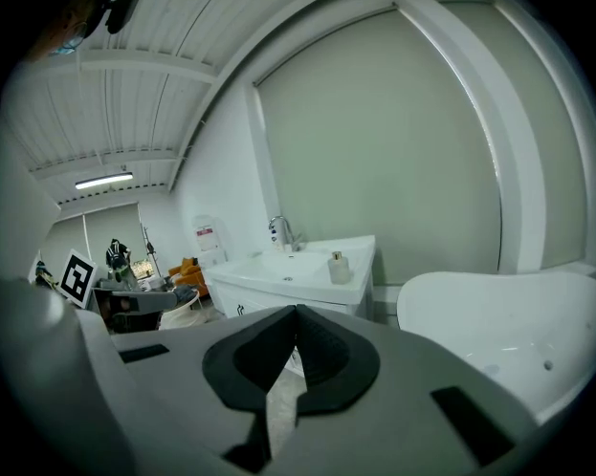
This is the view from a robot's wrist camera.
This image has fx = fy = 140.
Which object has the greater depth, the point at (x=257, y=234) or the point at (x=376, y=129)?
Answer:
The point at (x=257, y=234) is the more distant one.
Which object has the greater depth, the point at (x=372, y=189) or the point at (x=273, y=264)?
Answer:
The point at (x=273, y=264) is the more distant one.
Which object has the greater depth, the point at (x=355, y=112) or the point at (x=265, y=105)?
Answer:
The point at (x=265, y=105) is the more distant one.
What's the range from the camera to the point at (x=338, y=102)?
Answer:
About 30.1 inches.
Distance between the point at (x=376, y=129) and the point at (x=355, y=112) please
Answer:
About 7.6 inches apart.
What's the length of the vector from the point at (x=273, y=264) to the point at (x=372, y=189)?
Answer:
I'd say 33.1 inches.
